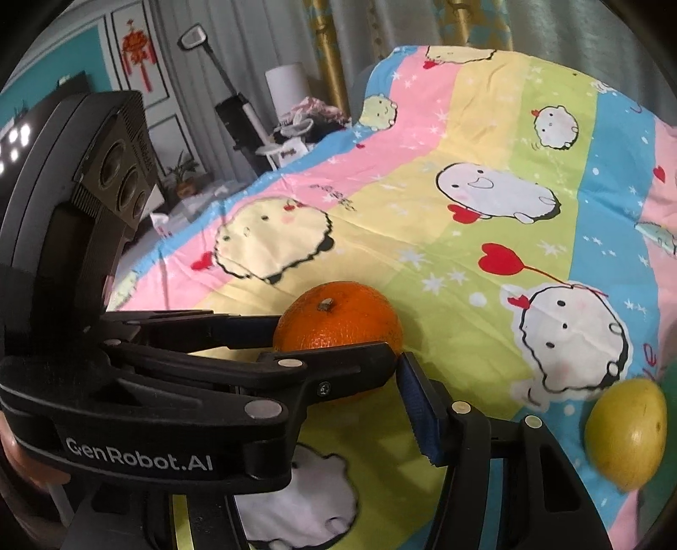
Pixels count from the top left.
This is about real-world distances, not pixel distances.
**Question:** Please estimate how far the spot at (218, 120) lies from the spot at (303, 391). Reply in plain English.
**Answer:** The Euclidean distance from the spot at (218, 120) to the spot at (303, 391) measures 1944 mm.

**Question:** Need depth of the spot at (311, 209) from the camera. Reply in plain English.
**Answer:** In camera coordinates, the spot at (311, 209) has a depth of 288 mm.

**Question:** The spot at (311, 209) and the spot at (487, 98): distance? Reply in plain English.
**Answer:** The distance of the spot at (311, 209) from the spot at (487, 98) is about 348 mm.

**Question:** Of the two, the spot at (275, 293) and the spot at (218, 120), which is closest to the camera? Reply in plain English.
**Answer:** In the comparison between the spot at (275, 293) and the spot at (218, 120), the closer to the camera is the spot at (275, 293).

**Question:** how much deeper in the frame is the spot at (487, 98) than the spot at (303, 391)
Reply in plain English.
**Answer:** The difference in camera distance, the spot at (487, 98) minus the spot at (303, 391), is 217 mm.

